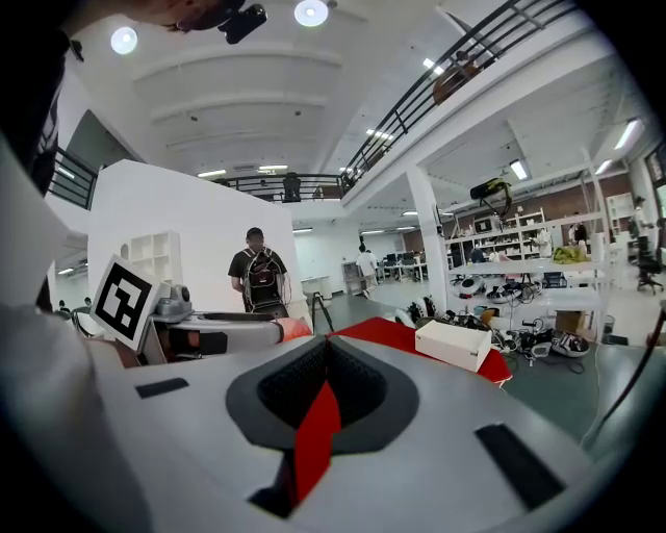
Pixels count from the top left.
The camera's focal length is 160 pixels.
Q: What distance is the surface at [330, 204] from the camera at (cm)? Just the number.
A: 409.2
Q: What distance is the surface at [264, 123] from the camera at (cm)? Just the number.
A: 397.3
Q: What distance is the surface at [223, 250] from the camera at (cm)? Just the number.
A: 197.9
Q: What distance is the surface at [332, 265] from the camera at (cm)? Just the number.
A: 518.6
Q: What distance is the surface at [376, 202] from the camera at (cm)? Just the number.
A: 415.0
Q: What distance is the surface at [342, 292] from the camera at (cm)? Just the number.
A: 525.3
